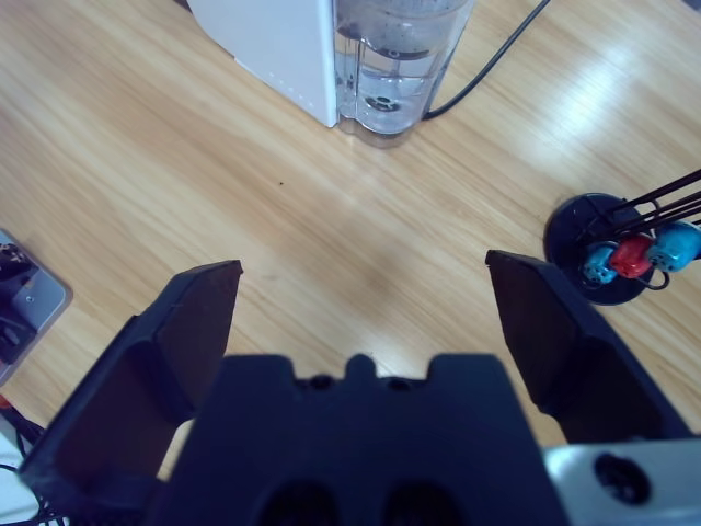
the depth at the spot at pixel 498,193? Measured from the camera, the spot at pixel 498,193 is 323mm away.
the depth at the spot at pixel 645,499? Measured from the camera, the spot at pixel 645,499 is 42mm away.
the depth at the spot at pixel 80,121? Measured from the camera, the spot at pixel 80,121 is 313mm away.
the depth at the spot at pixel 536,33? Measured from the camera, the spot at pixel 536,33 is 353mm away.
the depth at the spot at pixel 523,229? Measured from the camera, the spot at pixel 523,229 is 319mm away.
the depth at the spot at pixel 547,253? Measured from the camera, the spot at pixel 547,253 is 313mm away.
